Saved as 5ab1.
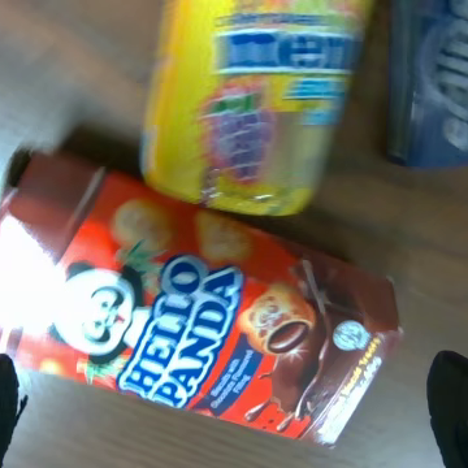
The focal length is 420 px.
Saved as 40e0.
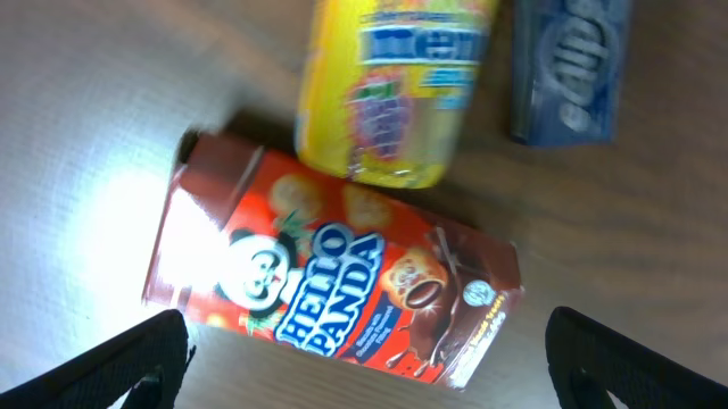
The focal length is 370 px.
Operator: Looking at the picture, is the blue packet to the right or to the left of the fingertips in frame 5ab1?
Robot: right
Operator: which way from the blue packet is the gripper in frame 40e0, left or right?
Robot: left
